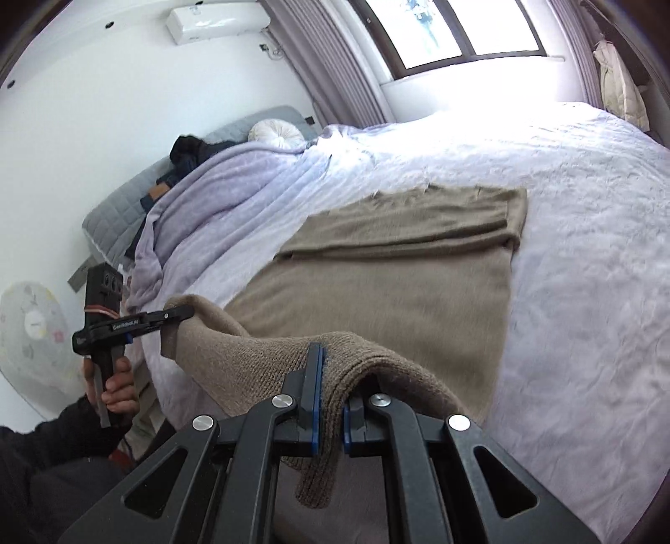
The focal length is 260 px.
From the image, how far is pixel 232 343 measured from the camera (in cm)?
20.6

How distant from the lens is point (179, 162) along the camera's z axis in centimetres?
96.9

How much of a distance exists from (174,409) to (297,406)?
37.8 cm

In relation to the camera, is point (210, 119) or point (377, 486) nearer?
point (377, 486)

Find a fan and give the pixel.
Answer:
(29, 331)

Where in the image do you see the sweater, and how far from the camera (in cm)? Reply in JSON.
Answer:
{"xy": [398, 276], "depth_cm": 29.4}

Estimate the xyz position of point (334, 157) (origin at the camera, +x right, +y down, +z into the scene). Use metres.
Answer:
(0.029, -0.611, 1.123)

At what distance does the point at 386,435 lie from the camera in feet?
0.221

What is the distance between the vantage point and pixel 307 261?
43.8 centimetres

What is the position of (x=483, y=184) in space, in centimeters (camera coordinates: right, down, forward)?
(28.5, -18.8, 38.6)

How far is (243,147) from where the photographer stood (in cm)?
95.0

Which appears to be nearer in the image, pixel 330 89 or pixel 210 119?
pixel 210 119

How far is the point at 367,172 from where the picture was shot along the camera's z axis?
0.764m

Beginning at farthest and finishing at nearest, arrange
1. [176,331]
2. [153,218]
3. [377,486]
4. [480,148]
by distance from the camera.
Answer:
[153,218]
[480,148]
[176,331]
[377,486]

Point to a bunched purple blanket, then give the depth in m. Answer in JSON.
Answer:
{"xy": [210, 201], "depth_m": 0.858}

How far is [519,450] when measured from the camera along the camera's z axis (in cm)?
9.9

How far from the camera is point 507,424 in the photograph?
11.7 cm

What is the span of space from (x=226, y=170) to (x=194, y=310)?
2.658 ft

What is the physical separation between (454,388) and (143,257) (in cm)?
94.3

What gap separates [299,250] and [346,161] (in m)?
0.759
